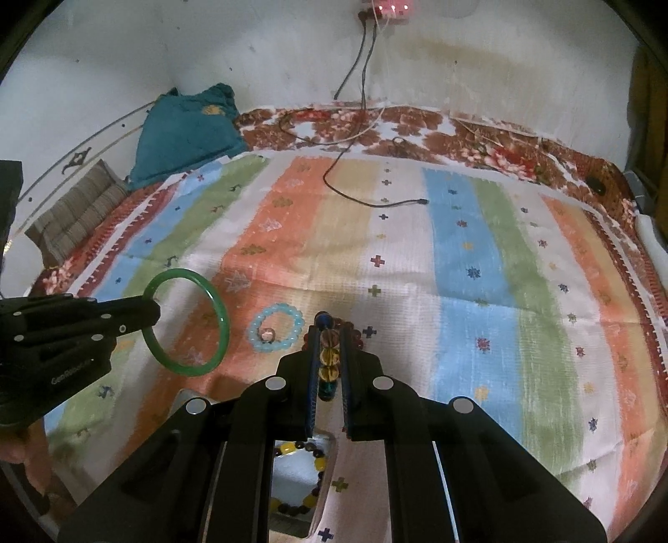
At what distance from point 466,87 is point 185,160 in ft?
3.113

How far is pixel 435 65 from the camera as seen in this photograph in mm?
600

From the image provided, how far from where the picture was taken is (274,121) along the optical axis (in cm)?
78.7

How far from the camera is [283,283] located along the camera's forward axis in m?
0.341

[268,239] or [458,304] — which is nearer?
[458,304]

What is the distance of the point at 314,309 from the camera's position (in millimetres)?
312

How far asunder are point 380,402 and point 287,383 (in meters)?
0.030

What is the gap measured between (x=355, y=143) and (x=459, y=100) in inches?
17.58

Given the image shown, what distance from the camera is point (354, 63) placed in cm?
67.3

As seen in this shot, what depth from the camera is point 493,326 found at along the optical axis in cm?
26.9

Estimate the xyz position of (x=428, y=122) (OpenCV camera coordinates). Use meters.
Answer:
(0.305, -0.485, 0.685)

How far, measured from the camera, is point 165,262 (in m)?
0.377

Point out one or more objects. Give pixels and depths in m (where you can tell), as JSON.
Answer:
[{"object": "striped blanket", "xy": [459, 293], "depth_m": 0.308}, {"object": "teal cushion", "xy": [188, 134], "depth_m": 0.643}, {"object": "multicolour bead bracelet", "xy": [328, 359]}, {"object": "striped folded cloth", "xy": [71, 222]}, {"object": "light-blue bead bracelet", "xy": [276, 318]}, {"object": "black cable", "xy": [375, 205]}]

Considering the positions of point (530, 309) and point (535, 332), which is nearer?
point (535, 332)

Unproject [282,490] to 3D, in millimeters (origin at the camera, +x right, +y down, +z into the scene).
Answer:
(-47, 200, 170)

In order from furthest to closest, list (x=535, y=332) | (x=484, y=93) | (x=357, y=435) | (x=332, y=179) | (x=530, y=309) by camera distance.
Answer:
(x=484, y=93) → (x=332, y=179) → (x=530, y=309) → (x=535, y=332) → (x=357, y=435)

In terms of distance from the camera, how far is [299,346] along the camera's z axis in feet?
0.925

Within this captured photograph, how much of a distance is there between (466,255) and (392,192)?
0.655ft
